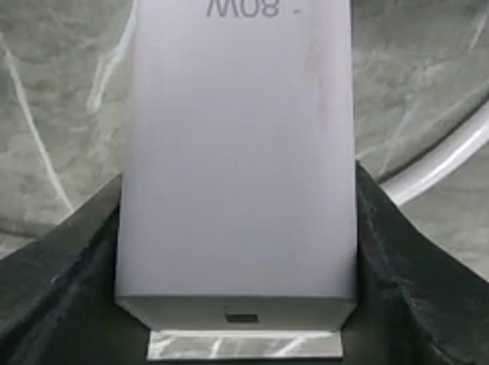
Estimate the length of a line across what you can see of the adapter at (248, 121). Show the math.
Actual size ≈ 3.0 cm
Edges: (128, 118), (351, 124)
Apparent size = √((351 − 128)² + (124 − 118)²) = 223 px
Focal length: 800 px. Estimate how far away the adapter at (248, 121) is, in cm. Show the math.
Depth = focal length × actual size ÷ apparent size = 800 × 3.0 ÷ 223 = 10.8 cm
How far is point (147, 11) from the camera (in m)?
0.112
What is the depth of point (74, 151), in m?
0.208
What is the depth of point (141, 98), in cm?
10.9
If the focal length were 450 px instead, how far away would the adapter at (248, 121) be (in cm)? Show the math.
Depth = focal length × actual size ÷ apparent size = 450 × 3.0 ÷ 223 = 6.1 cm
